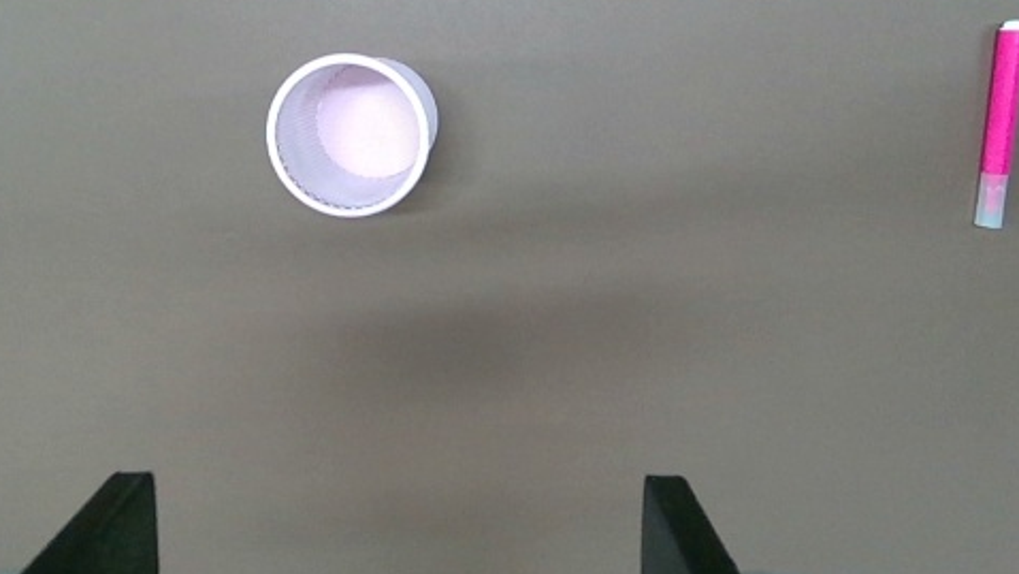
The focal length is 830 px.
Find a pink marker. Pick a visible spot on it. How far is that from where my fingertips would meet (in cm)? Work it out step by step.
Where the fingertips would meet: at (402, 494), depth ≈ 16.4 cm
Pink marker: at (1009, 60), depth ≈ 51.2 cm
Ahead = object depth - fingertip depth = 51.2 - 16.4 = 34.8 cm
Right of the fingertips ≈ 35.7 cm
Down from the fingertips ≈ -13.8 cm
Straight-line distance = sqrt(ahead^2 + right^2 + down^2) = sqrt(34.8^2 + 35.7^2 + (-13.8)^2) = 51.7 cm
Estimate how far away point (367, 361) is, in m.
0.58
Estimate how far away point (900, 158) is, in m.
0.53
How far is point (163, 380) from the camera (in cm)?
58.8
